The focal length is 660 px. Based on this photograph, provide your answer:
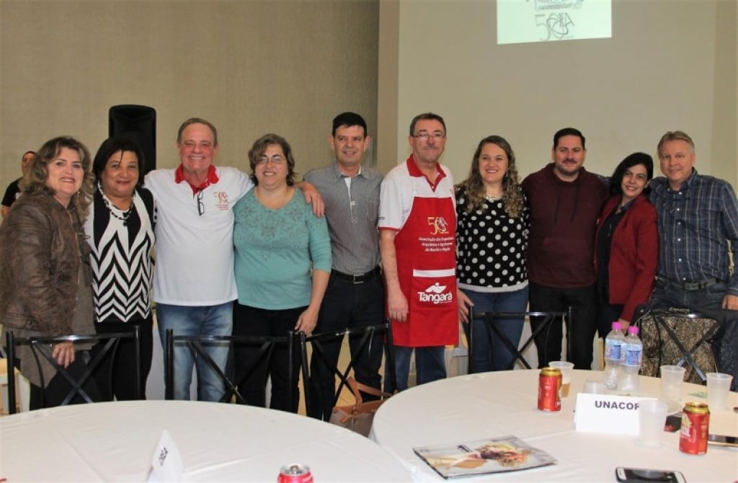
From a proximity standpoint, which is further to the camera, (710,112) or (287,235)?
(710,112)

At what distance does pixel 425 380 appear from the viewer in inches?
132

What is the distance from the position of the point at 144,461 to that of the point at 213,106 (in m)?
5.06

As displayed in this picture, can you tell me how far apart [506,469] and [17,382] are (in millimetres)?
2628

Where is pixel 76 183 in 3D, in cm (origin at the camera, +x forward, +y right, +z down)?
(246, -109, -22)

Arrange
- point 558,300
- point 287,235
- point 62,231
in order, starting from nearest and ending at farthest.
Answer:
point 62,231 < point 287,235 < point 558,300

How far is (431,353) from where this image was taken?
10.8ft

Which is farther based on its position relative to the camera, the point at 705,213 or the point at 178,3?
the point at 178,3

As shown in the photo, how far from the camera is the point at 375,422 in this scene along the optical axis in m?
1.77

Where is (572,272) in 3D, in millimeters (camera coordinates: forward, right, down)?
(3281, 1010, 152)

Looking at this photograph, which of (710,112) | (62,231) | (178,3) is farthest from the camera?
(178,3)

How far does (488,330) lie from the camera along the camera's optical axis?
278 cm

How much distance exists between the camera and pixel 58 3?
18.3 ft

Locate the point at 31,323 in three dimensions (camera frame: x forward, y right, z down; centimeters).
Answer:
(230, -117, 28)

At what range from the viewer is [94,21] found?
225 inches

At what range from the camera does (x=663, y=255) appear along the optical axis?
3.22 metres

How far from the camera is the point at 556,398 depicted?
1.91m

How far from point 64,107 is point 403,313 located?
4.13 m

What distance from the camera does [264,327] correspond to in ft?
9.43

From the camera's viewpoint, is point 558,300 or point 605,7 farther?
point 605,7

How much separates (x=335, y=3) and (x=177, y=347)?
4.49 m

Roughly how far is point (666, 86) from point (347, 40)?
295 centimetres

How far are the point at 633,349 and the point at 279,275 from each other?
1.44 metres
